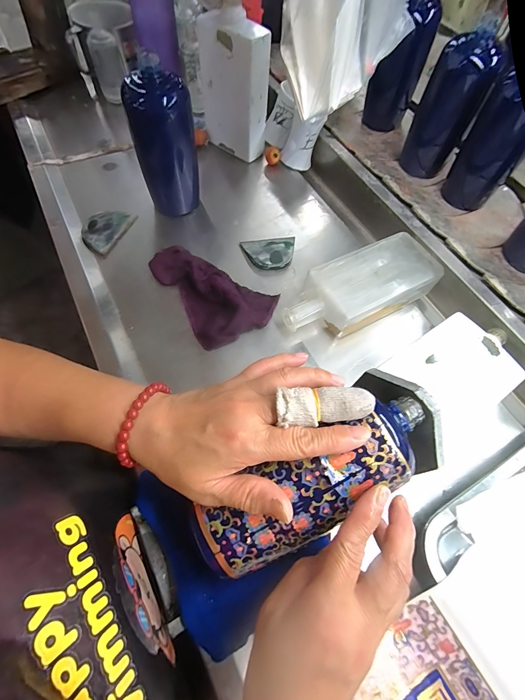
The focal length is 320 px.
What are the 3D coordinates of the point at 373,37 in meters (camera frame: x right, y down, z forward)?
(0.137, -0.385, 0.392)

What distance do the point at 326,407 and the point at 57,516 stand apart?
0.200 metres

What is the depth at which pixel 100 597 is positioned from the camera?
21.2 centimetres

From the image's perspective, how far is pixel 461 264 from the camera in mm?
444

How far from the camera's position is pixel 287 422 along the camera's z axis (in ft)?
0.684

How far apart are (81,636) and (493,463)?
0.384m

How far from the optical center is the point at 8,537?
0.185m

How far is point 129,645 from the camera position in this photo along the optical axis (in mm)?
212

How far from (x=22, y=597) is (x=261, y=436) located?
159 mm

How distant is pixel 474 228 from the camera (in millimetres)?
495

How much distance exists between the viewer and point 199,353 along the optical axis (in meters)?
0.399

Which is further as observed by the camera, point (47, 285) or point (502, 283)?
point (47, 285)

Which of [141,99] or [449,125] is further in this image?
[449,125]

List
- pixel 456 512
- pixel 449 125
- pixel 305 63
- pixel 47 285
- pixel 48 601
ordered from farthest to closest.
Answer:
pixel 47 285, pixel 449 125, pixel 305 63, pixel 456 512, pixel 48 601

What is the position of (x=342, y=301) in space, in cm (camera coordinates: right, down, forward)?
(10.0, -6.1, 39.9)

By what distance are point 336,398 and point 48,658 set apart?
0.716ft

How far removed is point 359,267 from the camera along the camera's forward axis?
1.377 feet

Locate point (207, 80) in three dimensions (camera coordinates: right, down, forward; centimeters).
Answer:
(-8.8, -43.1, 50.8)

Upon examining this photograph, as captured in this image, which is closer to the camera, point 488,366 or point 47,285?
point 488,366

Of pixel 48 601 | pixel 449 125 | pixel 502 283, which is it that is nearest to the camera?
pixel 48 601

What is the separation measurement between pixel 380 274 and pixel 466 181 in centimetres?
24.7

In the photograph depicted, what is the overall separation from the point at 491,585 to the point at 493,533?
4.5 centimetres

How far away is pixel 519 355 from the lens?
39.6 centimetres
